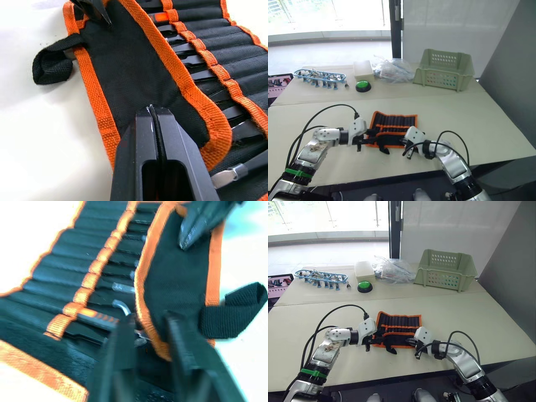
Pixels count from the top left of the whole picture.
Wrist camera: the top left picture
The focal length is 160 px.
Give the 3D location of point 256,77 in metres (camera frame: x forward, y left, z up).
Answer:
(0.117, -0.089, 0.016)

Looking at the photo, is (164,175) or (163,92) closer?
(164,175)

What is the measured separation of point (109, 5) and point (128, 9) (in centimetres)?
1.8

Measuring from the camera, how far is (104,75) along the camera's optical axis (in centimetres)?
11.8

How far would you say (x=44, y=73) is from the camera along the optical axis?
0.111 metres

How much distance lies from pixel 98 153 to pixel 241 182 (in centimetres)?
7.7

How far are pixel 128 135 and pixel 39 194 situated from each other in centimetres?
5.8

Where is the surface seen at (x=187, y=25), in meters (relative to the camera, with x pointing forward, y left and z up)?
(0.145, -0.049, 0.065)

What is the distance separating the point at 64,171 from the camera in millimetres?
89

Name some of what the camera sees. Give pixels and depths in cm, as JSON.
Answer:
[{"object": "black strap", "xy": [49, 67], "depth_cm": 11.5}]

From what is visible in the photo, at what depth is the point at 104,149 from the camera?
0.308 feet

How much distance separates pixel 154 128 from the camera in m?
0.071

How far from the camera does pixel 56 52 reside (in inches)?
4.74

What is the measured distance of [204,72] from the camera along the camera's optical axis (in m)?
0.114

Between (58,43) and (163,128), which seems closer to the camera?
(163,128)

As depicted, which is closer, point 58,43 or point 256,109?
point 256,109

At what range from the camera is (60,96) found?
0.113m
